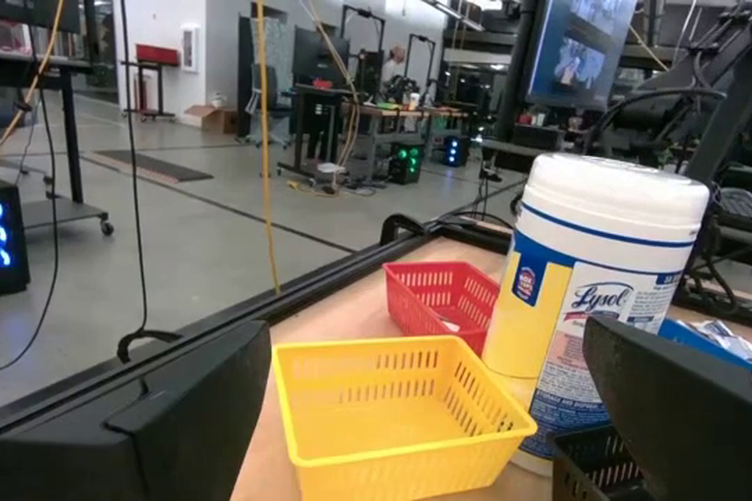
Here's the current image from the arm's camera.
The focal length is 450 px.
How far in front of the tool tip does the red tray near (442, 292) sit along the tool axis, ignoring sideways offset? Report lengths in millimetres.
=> 396
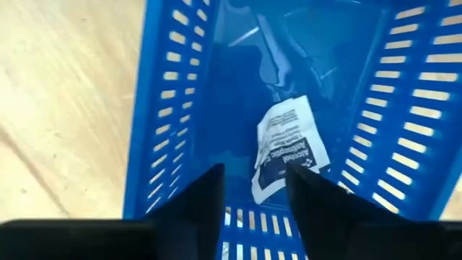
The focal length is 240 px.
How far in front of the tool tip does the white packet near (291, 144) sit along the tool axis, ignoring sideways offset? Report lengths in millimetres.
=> 24
